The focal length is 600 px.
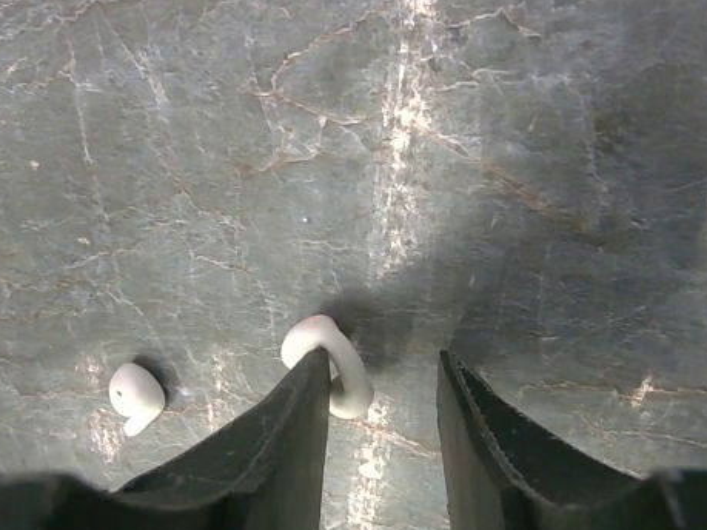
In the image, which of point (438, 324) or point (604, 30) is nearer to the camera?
point (604, 30)

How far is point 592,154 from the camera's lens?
11.8cm

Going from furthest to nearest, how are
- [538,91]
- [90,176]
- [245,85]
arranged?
[90,176] → [245,85] → [538,91]

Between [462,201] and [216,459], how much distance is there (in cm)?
7.8

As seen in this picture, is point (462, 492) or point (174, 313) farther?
point (174, 313)

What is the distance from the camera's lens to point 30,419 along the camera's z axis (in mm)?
244

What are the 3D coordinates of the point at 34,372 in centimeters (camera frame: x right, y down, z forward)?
(-11.9, 4.0, 23.0)

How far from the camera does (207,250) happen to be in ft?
0.561

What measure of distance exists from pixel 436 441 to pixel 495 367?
0.031 m

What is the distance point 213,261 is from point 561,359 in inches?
3.81

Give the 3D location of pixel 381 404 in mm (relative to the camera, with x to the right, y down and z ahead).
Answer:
(8, 38, 165)

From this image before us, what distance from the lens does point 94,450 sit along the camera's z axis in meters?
0.234

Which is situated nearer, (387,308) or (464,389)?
(464,389)

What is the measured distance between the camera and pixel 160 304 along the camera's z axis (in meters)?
0.187

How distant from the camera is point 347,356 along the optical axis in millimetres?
155

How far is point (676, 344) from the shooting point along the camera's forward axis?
12.4cm

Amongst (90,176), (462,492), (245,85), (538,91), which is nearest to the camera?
(462,492)

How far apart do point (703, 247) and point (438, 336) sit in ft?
0.206

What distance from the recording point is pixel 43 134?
0.181 m

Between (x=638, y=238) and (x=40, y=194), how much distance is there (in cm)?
17.1

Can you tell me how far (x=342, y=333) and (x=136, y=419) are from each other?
88 mm

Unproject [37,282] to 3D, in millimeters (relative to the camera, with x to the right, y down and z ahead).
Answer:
(-106, 6, 209)

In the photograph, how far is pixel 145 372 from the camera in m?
0.197
